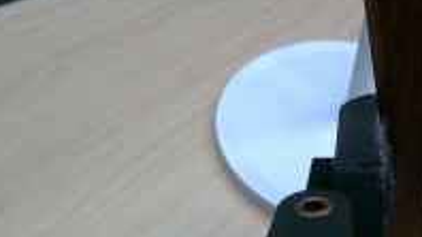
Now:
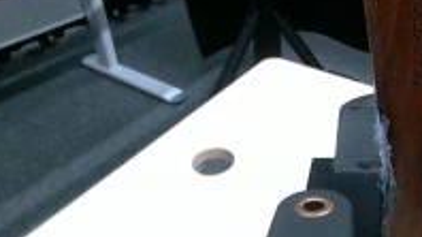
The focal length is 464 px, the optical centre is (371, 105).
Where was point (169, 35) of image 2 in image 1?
out of view
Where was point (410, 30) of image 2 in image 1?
moved
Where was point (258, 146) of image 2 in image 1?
out of view
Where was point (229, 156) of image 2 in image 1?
out of view
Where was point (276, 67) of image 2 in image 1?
out of view
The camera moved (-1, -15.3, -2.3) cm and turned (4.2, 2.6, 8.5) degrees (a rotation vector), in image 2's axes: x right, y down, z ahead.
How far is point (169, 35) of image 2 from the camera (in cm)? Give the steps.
Same point in image 1: out of view, so can't triangulate
Depth by eye ≈ 212.9 cm
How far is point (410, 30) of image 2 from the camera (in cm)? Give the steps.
Same point in image 1: it moved, so can't triangulate
Depth by eye ≈ 8.4 cm
